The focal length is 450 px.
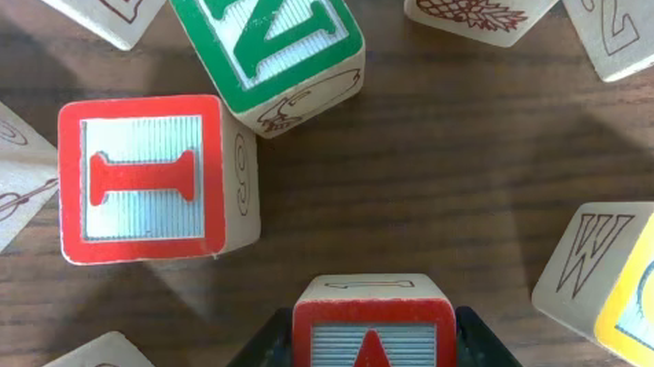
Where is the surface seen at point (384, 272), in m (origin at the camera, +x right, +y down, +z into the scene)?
(0.014, 0.022, 0.111)

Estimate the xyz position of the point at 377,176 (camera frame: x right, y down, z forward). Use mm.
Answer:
(13, -2, 112)

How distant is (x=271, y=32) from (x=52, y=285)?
0.276ft

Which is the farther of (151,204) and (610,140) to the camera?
(610,140)

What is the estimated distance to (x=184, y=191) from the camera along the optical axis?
3.31 inches

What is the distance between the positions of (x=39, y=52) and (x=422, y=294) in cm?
11.3

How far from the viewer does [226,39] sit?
3.37 inches

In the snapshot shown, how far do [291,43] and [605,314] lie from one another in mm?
77

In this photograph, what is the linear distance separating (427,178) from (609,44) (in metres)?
0.05

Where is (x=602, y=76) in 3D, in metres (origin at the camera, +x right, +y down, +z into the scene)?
(0.071, -0.028, 0.108)

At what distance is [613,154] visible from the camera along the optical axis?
0.11 meters

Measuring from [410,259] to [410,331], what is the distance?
33mm

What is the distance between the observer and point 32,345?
11.5 centimetres

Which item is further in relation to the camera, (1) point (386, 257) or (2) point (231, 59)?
(1) point (386, 257)

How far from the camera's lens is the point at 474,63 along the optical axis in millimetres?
112

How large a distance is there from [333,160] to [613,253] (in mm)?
66

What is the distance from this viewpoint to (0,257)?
117mm

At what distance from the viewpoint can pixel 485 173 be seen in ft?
0.36

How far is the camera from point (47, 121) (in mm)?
119

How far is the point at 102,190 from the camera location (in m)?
0.09
